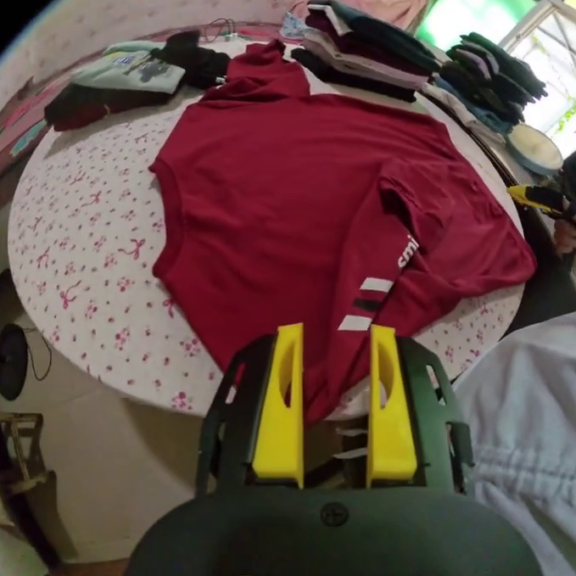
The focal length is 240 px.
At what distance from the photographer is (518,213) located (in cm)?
59.4

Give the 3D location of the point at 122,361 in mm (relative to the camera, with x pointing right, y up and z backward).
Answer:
(-170, -65, -205)

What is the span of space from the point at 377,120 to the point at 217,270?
0.526 m

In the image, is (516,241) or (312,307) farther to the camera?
(516,241)

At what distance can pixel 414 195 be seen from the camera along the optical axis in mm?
369

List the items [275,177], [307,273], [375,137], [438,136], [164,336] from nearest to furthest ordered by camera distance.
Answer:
[164,336], [307,273], [275,177], [375,137], [438,136]

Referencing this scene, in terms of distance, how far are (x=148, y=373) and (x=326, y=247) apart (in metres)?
0.240

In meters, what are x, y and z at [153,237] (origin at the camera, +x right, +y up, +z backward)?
(-0.163, 0.065, -0.268)

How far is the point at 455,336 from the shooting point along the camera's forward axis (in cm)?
27.0

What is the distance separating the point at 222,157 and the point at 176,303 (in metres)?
0.233

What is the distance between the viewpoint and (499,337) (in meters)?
0.284

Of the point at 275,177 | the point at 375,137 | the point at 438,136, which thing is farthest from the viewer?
the point at 438,136

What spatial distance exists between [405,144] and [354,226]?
0.336 m

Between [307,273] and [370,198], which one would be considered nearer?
[307,273]

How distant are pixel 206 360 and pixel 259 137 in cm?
35.3

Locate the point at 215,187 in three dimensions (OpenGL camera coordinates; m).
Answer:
(-0.099, 0.135, -0.307)

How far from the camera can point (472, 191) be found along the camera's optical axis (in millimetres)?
436

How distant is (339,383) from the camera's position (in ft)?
0.674

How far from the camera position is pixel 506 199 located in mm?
516

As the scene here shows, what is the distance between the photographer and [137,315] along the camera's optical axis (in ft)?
0.744

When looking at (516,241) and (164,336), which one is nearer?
(164,336)

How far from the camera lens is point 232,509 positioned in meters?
0.041

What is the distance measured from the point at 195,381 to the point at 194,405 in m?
0.023
